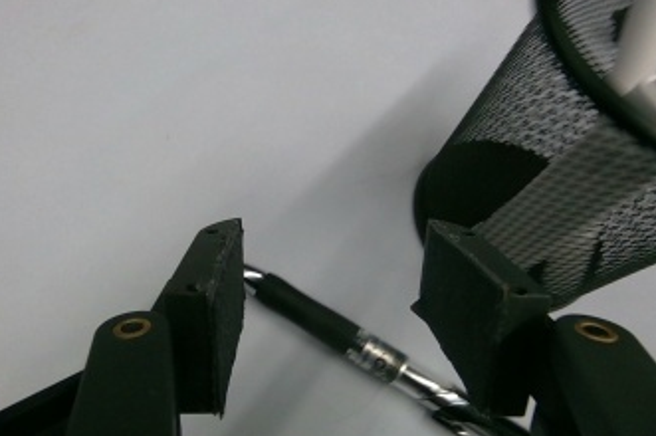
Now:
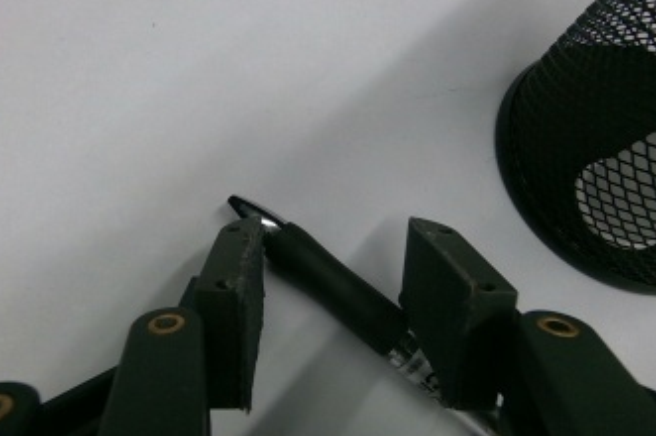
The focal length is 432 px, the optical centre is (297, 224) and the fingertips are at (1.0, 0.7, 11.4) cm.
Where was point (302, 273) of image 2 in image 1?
[279, 304]
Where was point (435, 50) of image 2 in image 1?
[367, 148]
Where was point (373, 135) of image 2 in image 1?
[325, 210]
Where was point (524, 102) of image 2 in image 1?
[429, 183]
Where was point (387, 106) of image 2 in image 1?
[335, 188]
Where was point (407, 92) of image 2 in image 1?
[348, 178]
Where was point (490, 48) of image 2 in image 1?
[407, 145]
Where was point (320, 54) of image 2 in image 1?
[286, 153]
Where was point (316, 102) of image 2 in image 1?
[284, 187]
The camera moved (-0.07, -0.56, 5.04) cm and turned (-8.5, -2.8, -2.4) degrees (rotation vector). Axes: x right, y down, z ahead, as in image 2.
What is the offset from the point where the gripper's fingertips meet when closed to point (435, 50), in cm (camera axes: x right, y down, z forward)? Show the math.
Match in image 1: (367, 148)
Lens distortion: small
With the camera's turn undone = (367, 148) rotated by (8.5, 2.8, 2.4) degrees = (397, 82)
Parallax in x = 397 - 435 = -38 px
Pixels from centre = 397 - 297 = 100 px
Depth = (focal length * move right - pixels from centre * move ahead) / parallax = (432 * (-0.07) - 100 * 5.04) / (-38) = (-30.24 - 504) / (-38) = -534.24 / (-38) = 14.1 cm
Right of the camera = (x - centre x) * depth / focal length = (435 - 297) * 14.1 / 432 = 4.5 cm
Down from the camera = (y - centre y) * depth / focal length = (50 - 224) * 14.1 / 432 = -5.7 cm
Offset = (right, down, depth) - fingertips = (4.5, -5.7, 14.1) - (1.0, 0.7, 11.4) = (3.5, -6.4, 2.7) cm
Between the fingers? no
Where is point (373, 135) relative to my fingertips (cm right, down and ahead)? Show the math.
Match in image 1: (325, 210)
Lens distortion: small
With the camera's turn undone = (325, 210) rotated by (8.5, 2.8, 2.4) degrees = (349, 147)
Parallax in x = 349 - 373 = -24 px
Pixels from centre = 349 - 297 = 52 px
Depth = (focal length * move right - pixels from centre * move ahead) / parallax = (432 * (-0.07) - 52 * 5.04) / (-24) = (-30.24 - 262.08) / (-24) = -292.32 / (-24) = 12.2 cm
Right of the camera = (x - centre x) * depth / focal length = (373 - 297) * 12.2 / 432 = 2.1 cm
Down from the camera = (y - centre y) * depth / focal length = (135 - 224) * 12.2 / 432 = -2.5 cm
Offset = (right, down, depth) - fingertips = (2.1, -2.5, 12.2) - (1.0, 0.7, 11.4) = (1.1, -3.2, 0.8) cm
Between the fingers? no
